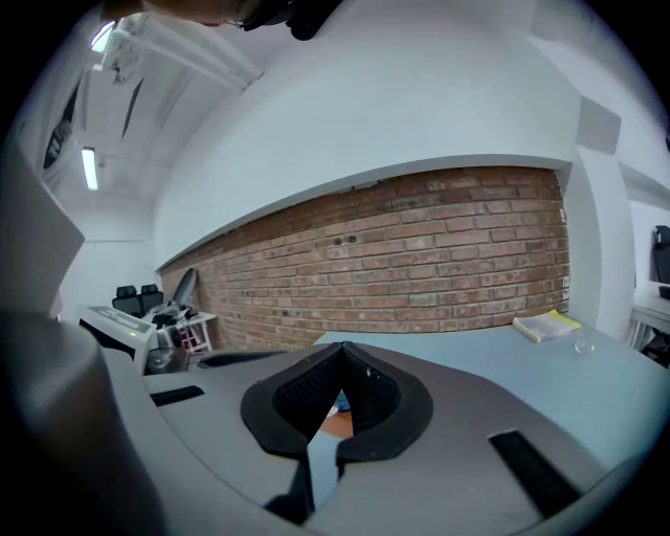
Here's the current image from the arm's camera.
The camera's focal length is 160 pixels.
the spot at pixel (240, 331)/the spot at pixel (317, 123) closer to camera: The spot at pixel (317, 123)
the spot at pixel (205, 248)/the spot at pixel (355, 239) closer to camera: The spot at pixel (355, 239)
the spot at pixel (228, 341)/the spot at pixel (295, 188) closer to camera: The spot at pixel (295, 188)
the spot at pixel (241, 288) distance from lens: 1.00 meters
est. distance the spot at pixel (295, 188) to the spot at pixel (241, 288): 0.79 meters
